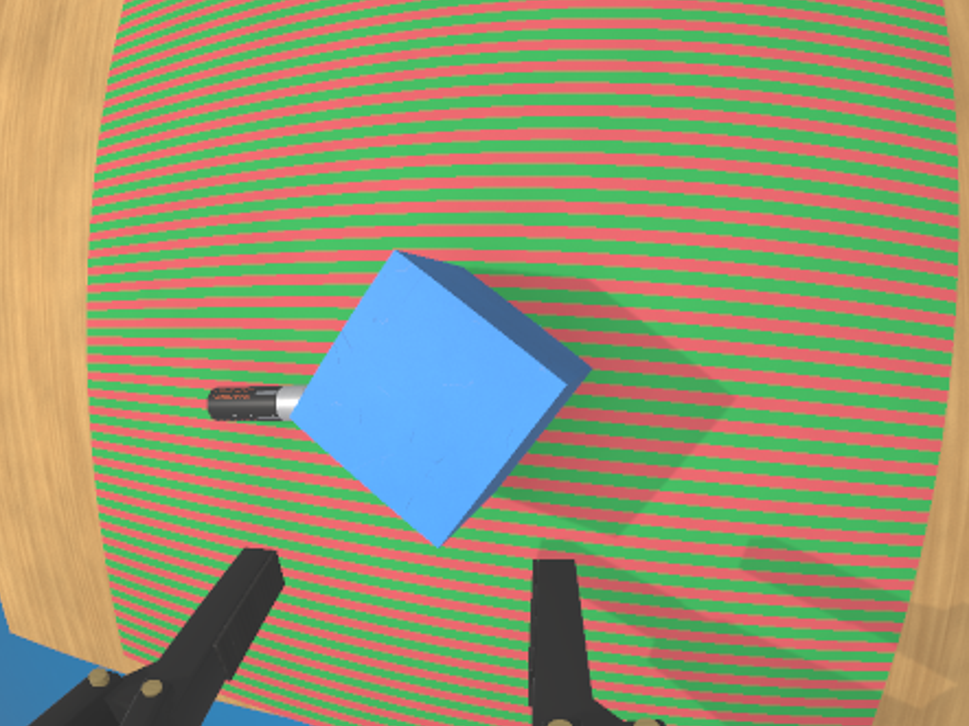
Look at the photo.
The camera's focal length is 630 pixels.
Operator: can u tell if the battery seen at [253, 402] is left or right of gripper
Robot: left
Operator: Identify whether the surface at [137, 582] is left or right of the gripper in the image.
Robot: left
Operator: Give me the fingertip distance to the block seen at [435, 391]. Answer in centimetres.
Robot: 4.9 cm
